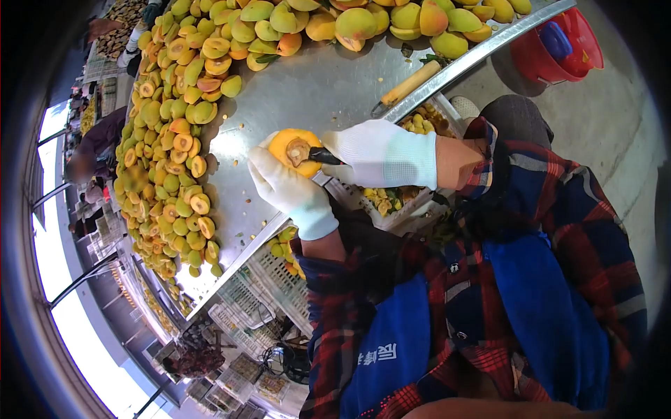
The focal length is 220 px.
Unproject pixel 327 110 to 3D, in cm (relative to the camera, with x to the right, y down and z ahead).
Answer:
(-3.2, -18.8, 35.4)

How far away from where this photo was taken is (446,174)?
0.651ft

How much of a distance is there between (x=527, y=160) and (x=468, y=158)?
69 mm

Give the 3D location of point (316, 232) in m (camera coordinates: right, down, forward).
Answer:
(-0.036, 0.021, 0.264)

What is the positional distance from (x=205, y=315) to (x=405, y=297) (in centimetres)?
241.5

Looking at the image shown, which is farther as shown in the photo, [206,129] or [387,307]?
[206,129]

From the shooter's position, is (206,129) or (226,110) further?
(206,129)

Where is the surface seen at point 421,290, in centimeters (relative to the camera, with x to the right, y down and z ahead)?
(9.2, 9.1, 23.6)

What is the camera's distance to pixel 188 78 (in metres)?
0.30

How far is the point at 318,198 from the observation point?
259mm

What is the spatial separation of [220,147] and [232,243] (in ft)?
0.94

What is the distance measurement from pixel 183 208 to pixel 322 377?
2.017ft

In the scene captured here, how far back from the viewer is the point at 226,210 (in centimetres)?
54.4

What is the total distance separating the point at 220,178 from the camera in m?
0.51

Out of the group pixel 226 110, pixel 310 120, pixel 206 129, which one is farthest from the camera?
pixel 206 129

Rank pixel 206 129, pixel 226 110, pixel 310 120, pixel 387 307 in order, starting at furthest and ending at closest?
1. pixel 206 129
2. pixel 226 110
3. pixel 310 120
4. pixel 387 307

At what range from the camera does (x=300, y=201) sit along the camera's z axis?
246 mm

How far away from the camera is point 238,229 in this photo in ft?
1.81

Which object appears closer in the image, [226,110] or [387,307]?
[387,307]

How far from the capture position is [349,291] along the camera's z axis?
0.31 m

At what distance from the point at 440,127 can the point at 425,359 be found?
0.51 m

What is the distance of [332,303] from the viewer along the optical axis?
0.31 m

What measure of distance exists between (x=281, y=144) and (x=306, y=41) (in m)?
0.26
